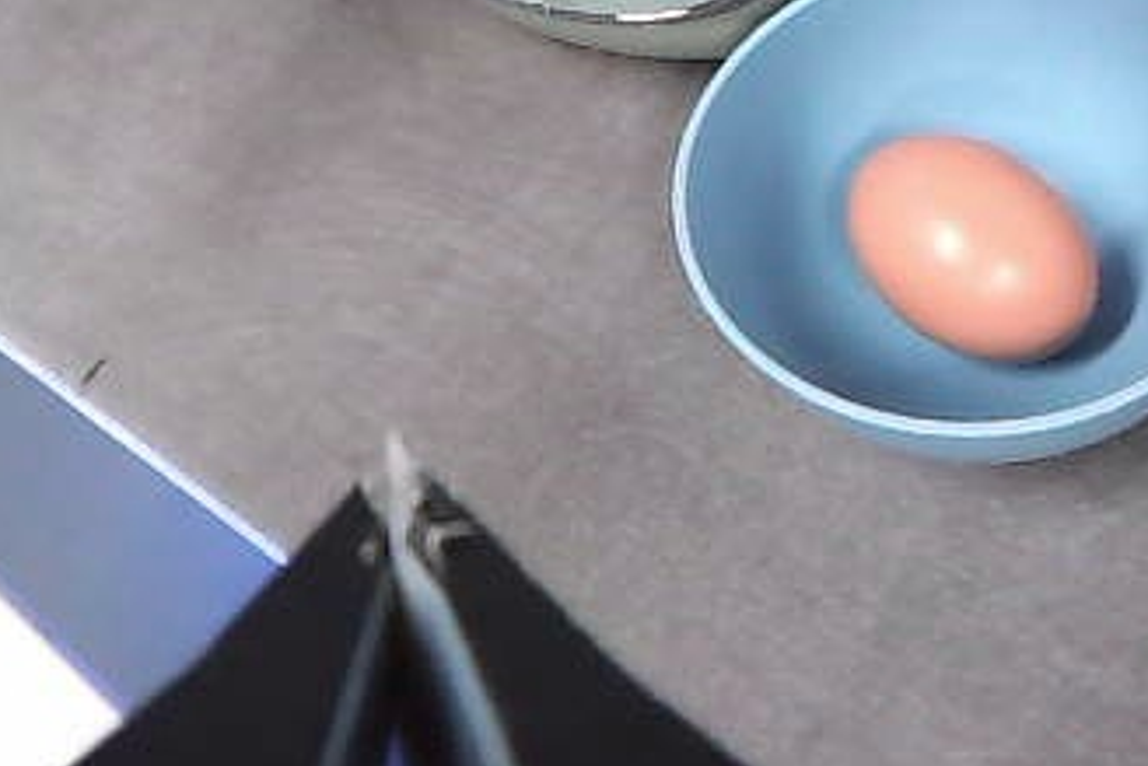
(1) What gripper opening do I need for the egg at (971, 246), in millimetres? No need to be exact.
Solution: 41
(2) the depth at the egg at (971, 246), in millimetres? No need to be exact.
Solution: 334
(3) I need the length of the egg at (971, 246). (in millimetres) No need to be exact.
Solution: 57
